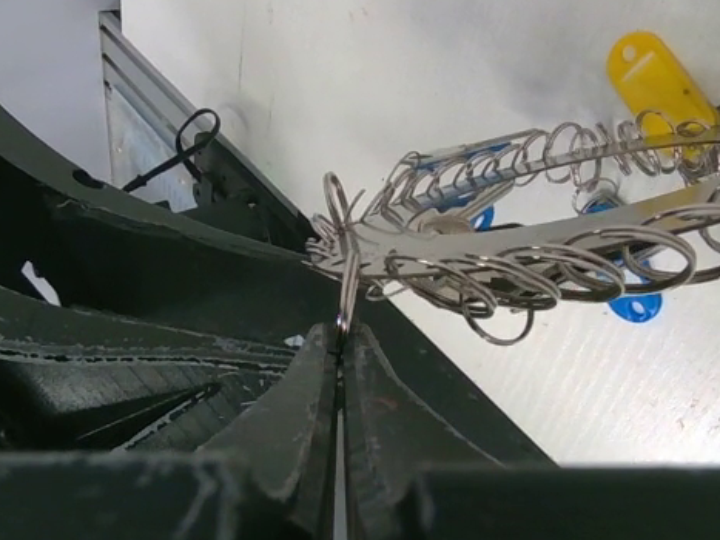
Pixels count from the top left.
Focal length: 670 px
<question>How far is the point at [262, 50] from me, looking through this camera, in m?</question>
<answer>Close to 0.420 metres.</answer>
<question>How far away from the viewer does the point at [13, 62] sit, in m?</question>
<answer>Somewhere near 0.610 metres.</answer>
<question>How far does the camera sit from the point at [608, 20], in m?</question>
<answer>It's roughly 0.236 metres from the lens.</answer>
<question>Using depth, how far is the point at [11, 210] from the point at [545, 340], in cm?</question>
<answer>Best guess: 22.6 centimetres.</answer>
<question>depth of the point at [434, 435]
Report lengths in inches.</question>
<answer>Roughly 3.2 inches.</answer>
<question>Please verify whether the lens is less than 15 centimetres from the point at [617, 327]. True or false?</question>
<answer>False</answer>
